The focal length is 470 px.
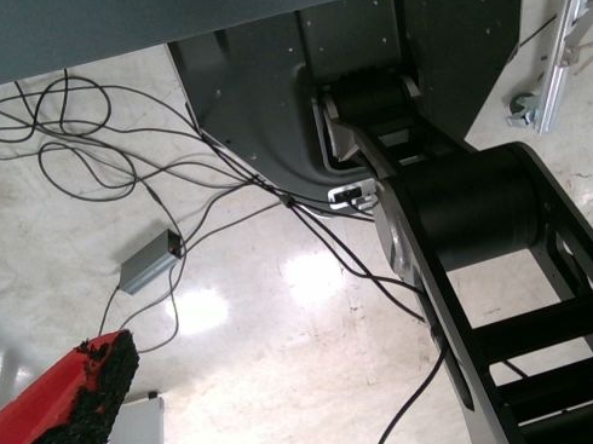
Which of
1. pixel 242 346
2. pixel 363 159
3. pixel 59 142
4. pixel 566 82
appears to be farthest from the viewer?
pixel 242 346

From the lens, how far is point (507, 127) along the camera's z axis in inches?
55.93

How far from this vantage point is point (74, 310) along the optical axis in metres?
1.588

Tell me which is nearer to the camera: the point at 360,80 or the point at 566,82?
the point at 360,80

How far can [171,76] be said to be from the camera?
3.762 feet

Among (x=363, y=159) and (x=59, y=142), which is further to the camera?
(x=59, y=142)

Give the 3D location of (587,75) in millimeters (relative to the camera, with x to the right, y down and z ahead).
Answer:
(861, -434, 1357)

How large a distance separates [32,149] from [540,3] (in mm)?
1319

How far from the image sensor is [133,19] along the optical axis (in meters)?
0.185

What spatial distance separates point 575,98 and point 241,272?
119.8 centimetres

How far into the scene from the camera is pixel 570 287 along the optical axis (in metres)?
0.453

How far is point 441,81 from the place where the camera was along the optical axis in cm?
91.2

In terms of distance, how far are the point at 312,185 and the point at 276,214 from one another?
49.8 centimetres

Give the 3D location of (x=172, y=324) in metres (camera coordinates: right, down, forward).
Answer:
(-0.452, 0.377, 1.741)

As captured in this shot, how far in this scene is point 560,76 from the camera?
1233mm

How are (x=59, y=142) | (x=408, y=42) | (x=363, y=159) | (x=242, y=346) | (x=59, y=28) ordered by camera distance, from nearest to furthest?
(x=59, y=28), (x=363, y=159), (x=408, y=42), (x=59, y=142), (x=242, y=346)

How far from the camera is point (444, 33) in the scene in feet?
2.798

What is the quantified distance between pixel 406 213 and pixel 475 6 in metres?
0.559

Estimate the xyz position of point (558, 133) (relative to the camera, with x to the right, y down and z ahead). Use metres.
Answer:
(0.845, -0.286, 1.481)

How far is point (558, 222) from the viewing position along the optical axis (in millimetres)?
451

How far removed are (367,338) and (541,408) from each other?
168.2 cm

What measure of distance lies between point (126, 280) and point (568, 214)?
1.261 metres

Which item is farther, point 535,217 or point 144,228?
point 144,228
